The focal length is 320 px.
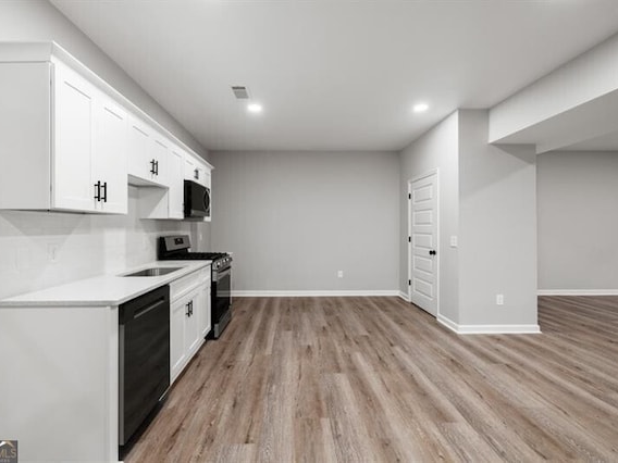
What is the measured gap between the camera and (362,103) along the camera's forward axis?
3.85m

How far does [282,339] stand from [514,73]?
364 centimetres

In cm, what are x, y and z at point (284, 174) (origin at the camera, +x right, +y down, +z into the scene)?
(-48, -109, 612)

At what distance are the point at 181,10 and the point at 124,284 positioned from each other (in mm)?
1906

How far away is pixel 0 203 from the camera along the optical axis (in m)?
1.64

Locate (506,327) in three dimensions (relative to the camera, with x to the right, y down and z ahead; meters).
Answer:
(2.45, 1.20, 4.09)

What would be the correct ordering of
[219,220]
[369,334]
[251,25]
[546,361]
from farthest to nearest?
[219,220], [369,334], [546,361], [251,25]

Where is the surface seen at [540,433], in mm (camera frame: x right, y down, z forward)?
(1466, 1283, 2099)

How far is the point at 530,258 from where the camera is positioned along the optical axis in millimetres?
4113

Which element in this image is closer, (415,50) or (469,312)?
(415,50)

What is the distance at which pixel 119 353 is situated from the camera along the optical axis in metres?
1.72

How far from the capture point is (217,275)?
3755mm

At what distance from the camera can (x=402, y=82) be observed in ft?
10.8

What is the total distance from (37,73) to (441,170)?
171 inches

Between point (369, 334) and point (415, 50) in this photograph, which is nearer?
point (415, 50)

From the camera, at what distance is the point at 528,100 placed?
3455mm

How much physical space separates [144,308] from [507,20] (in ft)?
10.4

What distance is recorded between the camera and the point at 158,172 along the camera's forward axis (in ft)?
10.2

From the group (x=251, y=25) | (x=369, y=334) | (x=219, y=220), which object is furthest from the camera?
(x=219, y=220)

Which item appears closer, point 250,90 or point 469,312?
point 250,90

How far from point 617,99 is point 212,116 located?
162 inches

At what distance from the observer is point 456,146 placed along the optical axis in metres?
4.12

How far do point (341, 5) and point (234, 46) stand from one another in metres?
0.93
